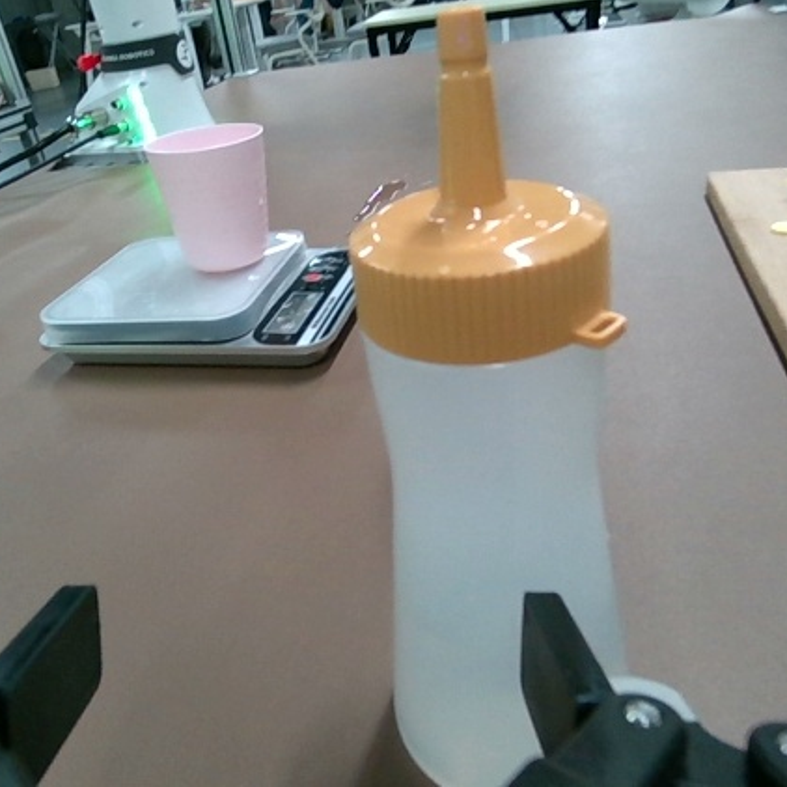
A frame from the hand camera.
Query: Exceeds 4.4in in width: the pink cup?
Result: Nope
Query: How far would I have to move to get from the pink cup located at <207, 166> to the bottle located at <482, 269> in a straight line? Round it.
Result: As the crow flies, the pink cup located at <207, 166> to the bottle located at <482, 269> is 13in.
Query: Is it the bottle located at <482, 269> or the pink cup that's closer to the camera?
Result: Of the bottle located at <482, 269> and the pink cup, the camera is closer to the bottle.
